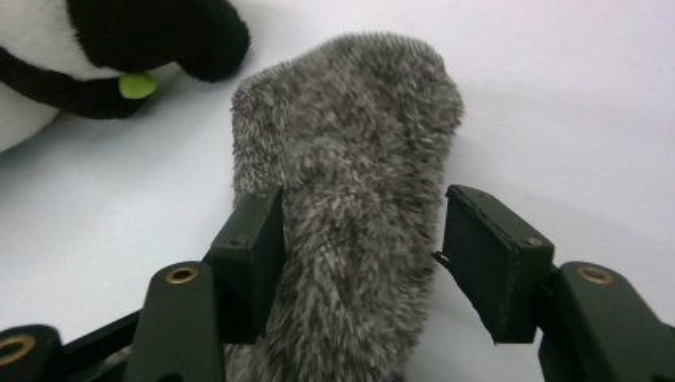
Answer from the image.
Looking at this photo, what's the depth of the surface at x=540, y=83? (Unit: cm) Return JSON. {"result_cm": 16.9}
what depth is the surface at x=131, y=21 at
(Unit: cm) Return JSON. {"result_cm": 15.7}
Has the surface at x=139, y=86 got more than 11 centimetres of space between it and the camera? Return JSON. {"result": true}
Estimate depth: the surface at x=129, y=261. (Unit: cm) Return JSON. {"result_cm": 17.2}
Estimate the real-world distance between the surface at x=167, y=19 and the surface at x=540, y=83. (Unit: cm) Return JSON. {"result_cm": 18.2}
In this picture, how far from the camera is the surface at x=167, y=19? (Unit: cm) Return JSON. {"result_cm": 16.2}
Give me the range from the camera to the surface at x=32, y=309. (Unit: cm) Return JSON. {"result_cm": 17.2}
